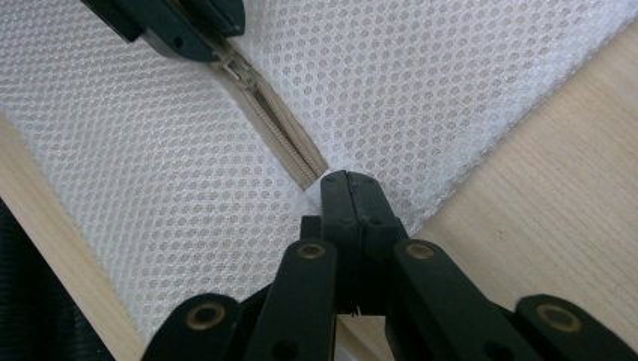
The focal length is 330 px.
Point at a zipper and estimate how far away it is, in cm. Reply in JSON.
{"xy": [273, 121], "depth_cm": 11.8}
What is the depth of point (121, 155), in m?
0.13
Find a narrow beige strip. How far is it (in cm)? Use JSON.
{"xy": [27, 196], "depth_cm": 13.1}
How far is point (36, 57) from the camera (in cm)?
13.6
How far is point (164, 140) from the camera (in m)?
0.12
